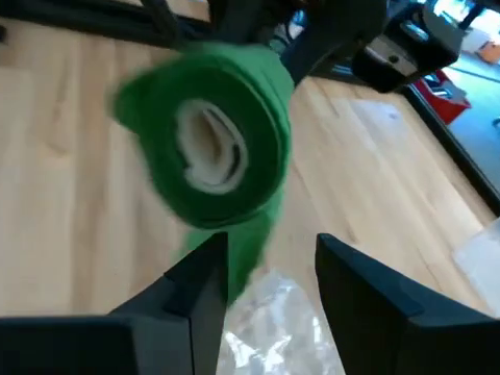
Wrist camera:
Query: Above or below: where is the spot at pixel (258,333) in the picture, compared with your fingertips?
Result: Below
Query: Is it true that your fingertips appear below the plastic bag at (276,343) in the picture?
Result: No
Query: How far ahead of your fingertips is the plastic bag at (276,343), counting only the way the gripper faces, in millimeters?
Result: 129mm
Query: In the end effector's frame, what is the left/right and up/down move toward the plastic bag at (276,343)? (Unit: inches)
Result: Right by 0.7in / down by 6.8in
